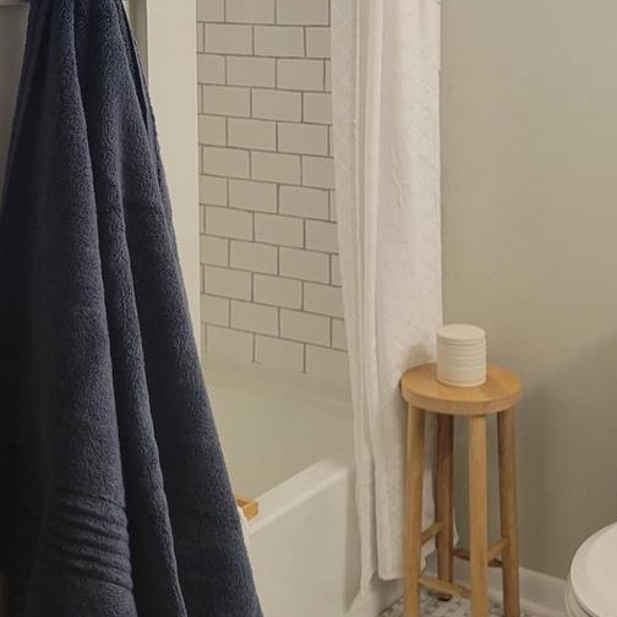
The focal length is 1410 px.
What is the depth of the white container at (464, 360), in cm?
300.3
